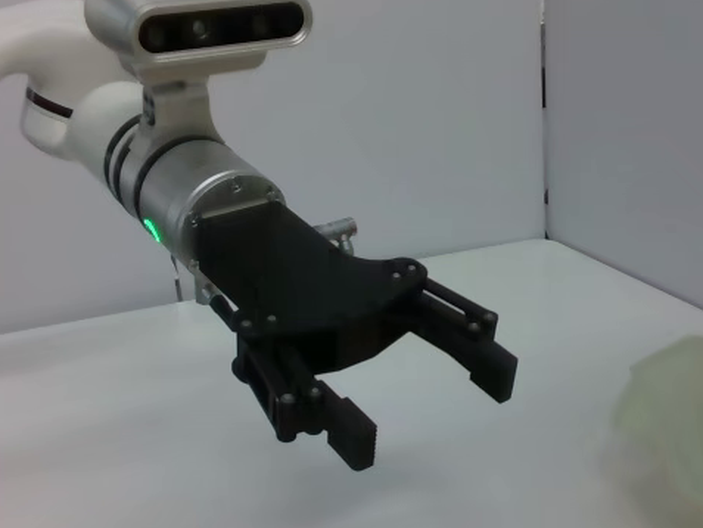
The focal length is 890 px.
Query: Report the point-to-point distance between point (235, 83) and point (519, 224). Measure in inches.
Result: 13.6 in
Query: Please tell me the depth of point (235, 83) as seen from the camera. Measure in inches.
Result: 33.8 in
Query: Which has the lower depth value, point (291, 370) or point (240, 77)?
Result: point (291, 370)
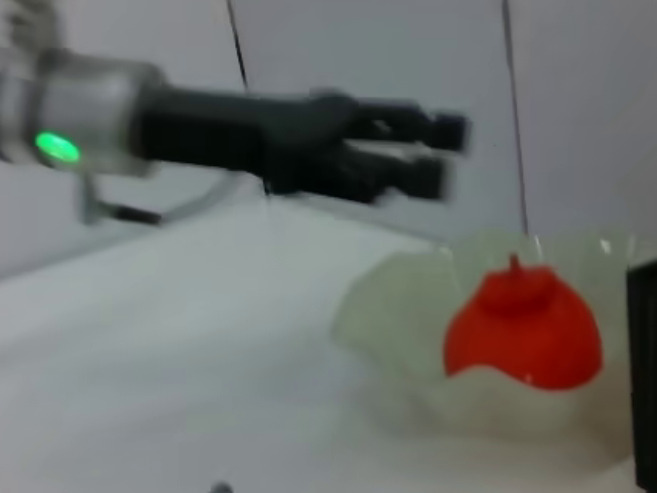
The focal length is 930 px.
Query: Report the point-to-point distance between point (296, 210) and point (319, 318). Measure in inches.
Result: 11.8 in
Query: Please tell me the depth of point (34, 216) as seen from the camera. Measure in inches.
Result: 36.3 in
Query: Which has the lower depth value, point (605, 352) or point (151, 301)?
Result: point (605, 352)
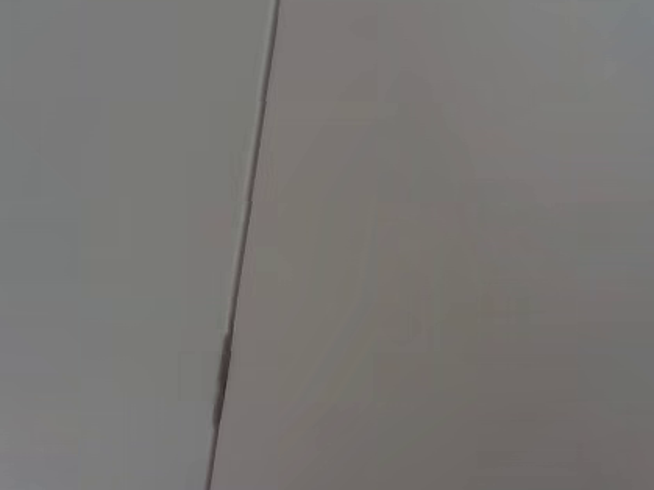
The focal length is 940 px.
Query: Report the point-to-point distance between point (437, 56) and point (46, 67). Measure in inches.
Result: 11.5 in
Query: Please tell me the depth of point (277, 387) as seen from the camera. Measure in inches.
Result: 17.3 in
Query: Which has the lower depth value, point (7, 248) or point (462, 375)?
Result: point (462, 375)
